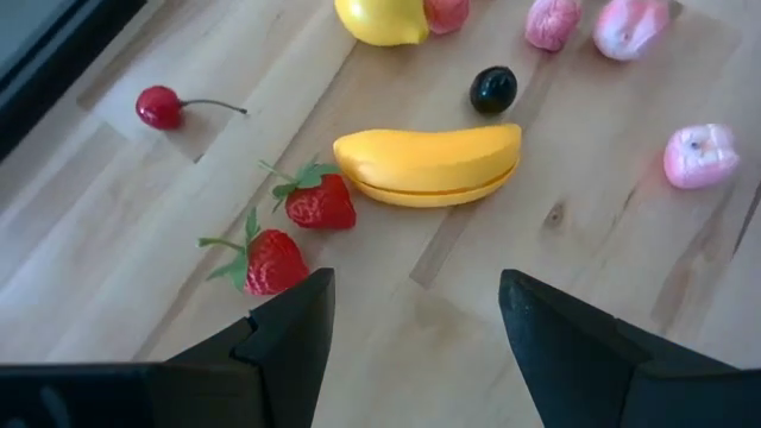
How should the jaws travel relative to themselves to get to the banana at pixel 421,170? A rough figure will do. 0 inches to the right, 1 inch up, 3 inches forward.
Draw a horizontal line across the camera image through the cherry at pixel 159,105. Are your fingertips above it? No.
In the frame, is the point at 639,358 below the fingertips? Yes.
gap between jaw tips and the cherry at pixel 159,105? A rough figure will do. Roughly 7 inches.
